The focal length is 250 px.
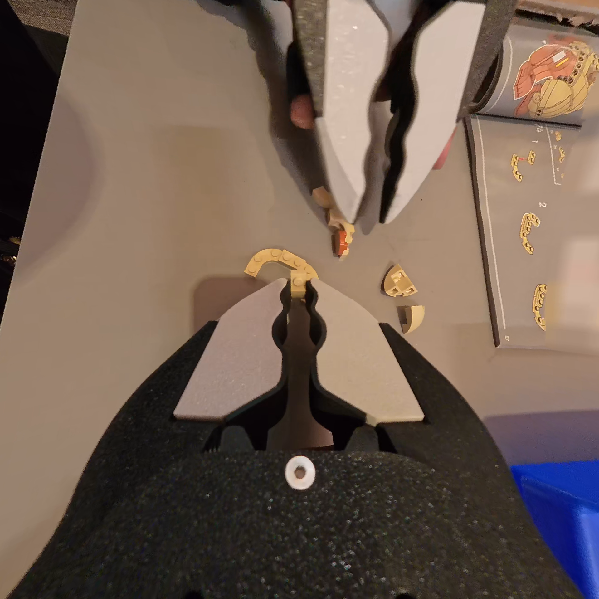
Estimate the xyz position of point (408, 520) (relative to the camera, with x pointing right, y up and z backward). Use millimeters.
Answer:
(19, -39, -44)

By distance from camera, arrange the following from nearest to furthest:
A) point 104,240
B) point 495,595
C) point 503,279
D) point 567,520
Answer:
1. point 495,595
2. point 567,520
3. point 104,240
4. point 503,279

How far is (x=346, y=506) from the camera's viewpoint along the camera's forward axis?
0.045 metres

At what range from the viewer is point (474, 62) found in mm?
112

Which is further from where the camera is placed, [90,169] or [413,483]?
[90,169]

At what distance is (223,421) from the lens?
63 mm

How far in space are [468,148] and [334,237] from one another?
0.461ft

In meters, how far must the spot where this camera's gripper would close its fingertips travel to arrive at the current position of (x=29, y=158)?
0.203

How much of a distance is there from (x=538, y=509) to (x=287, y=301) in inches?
6.14

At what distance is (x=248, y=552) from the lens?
40mm

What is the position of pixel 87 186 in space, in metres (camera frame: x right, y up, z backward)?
(-0.135, 0.072, -0.160)

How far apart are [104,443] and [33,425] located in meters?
0.124

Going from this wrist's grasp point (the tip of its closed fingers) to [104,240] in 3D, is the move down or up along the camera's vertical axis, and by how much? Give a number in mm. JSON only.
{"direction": "up", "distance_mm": 27}

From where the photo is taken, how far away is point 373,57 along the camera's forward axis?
4.29 inches

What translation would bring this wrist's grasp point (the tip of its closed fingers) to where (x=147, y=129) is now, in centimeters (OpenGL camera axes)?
(-10.4, 10.7, -2.9)

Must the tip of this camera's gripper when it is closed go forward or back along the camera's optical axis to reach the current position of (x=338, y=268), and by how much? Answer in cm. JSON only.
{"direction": "forward", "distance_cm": 2.5}

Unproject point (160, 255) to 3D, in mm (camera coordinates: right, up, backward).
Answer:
(-87, 28, -157)

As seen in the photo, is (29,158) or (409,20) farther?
(29,158)

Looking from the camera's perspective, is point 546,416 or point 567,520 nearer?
point 567,520

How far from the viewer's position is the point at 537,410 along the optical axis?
165 millimetres

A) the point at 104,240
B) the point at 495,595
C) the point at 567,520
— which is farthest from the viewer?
the point at 104,240

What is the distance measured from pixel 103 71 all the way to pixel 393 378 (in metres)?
0.269

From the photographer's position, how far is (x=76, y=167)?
16.1 centimetres

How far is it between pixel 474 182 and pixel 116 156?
0.258 metres

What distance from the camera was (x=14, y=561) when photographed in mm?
119

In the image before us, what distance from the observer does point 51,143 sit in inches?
6.39

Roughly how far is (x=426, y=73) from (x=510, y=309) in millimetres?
153
